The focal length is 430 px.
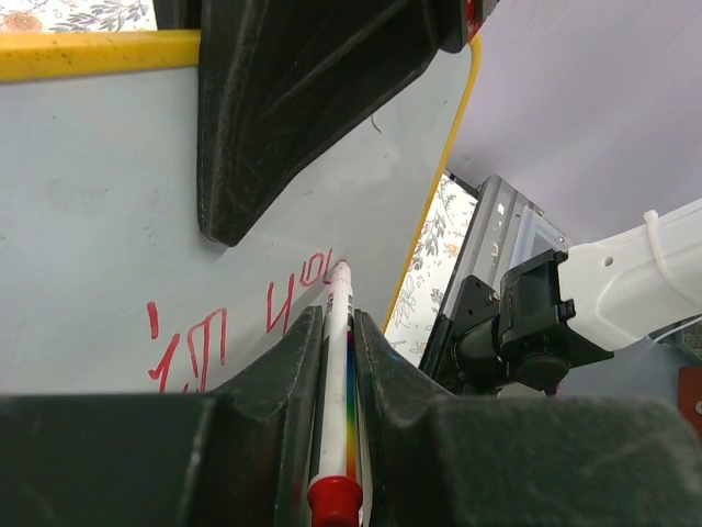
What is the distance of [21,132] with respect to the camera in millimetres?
73

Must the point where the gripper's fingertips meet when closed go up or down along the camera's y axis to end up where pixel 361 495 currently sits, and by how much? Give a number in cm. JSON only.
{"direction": "down", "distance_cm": 2.4}

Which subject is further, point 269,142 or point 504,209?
point 504,209

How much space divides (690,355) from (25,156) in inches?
29.80

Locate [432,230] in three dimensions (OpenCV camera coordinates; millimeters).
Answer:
(104, -43, 496)

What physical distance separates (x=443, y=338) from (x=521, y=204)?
27.9 centimetres

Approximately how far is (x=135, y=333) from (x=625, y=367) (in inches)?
23.66

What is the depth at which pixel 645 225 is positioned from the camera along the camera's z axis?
0.270m

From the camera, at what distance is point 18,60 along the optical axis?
6.8cm

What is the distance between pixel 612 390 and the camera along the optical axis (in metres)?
0.509

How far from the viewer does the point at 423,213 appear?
0.255 meters

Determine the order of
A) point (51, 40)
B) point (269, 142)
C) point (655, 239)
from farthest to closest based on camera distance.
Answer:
point (655, 239)
point (269, 142)
point (51, 40)

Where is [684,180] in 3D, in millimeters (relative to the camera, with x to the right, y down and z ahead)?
(414, -105, 513)

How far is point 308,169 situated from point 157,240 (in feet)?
0.184

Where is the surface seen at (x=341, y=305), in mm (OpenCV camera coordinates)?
(0, 13, 145)

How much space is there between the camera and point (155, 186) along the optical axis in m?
0.101

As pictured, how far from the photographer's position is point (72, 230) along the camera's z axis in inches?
3.55

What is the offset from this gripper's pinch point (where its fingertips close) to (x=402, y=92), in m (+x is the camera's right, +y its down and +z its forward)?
(0.025, -0.086, 0.019)

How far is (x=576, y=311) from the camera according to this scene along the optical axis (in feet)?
0.938

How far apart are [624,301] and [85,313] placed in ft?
0.952

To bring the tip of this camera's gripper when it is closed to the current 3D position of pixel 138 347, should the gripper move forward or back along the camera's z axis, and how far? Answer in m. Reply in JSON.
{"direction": "back", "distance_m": 0.026}

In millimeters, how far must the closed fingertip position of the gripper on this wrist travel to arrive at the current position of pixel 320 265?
42

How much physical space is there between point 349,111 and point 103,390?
105 mm

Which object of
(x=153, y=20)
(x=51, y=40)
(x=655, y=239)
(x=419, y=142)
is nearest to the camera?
(x=51, y=40)

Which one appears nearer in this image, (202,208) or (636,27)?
(202,208)

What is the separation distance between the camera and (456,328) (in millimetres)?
433

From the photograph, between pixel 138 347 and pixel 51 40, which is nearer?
pixel 51 40
